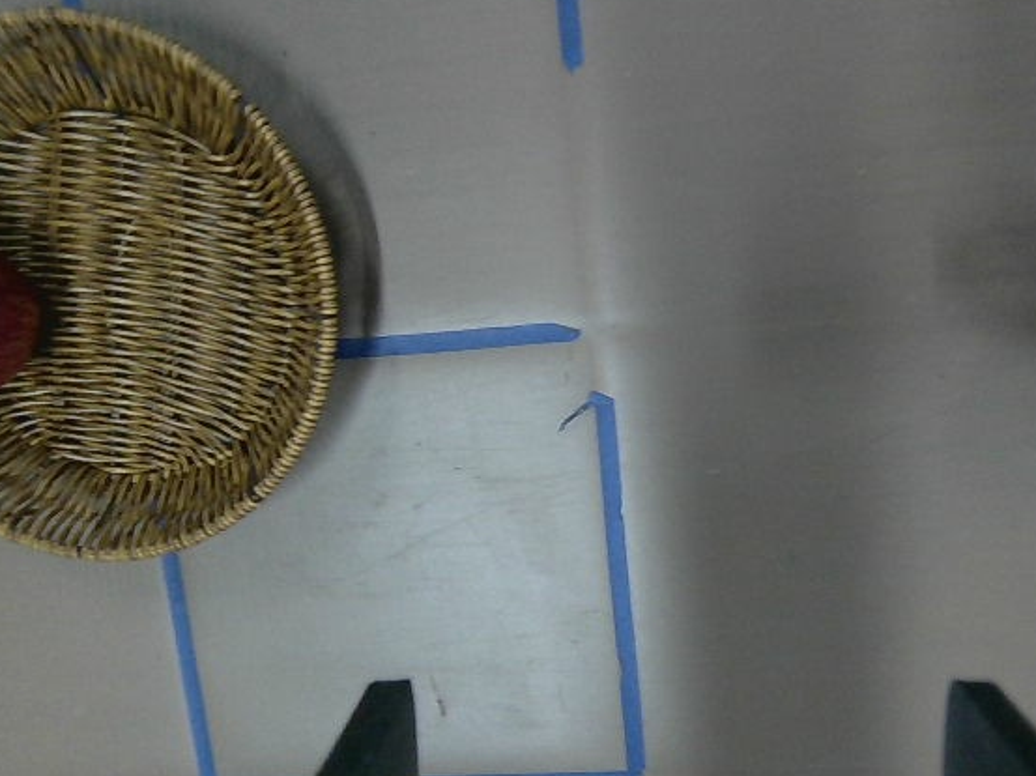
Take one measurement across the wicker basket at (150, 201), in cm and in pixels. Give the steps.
Physical size ≈ 23.7 cm
Edge pixels: (161, 38), (161, 552)
Apparent size = 552 − 38 = 514 px
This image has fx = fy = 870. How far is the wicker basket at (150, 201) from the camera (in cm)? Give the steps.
Distance = focal length × physical size ÷ apparent size = 870 × 23.7 ÷ 514 = 40.1 cm
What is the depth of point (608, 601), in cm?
44.6
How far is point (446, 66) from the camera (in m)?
0.411
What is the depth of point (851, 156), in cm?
40.3
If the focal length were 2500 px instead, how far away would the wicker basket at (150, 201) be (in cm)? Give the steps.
Distance = focal length × physical size ÷ apparent size = 2500 × 23.7 ÷ 514 = 115.3 cm
